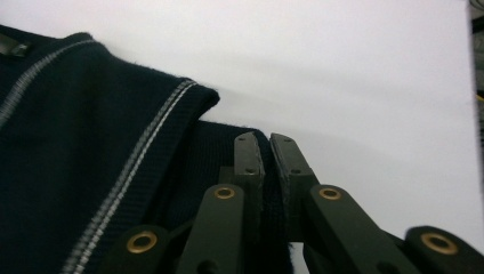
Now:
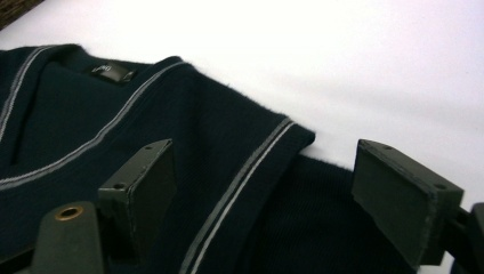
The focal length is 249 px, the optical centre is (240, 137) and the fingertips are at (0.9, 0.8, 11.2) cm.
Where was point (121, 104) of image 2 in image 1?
[9, 85]
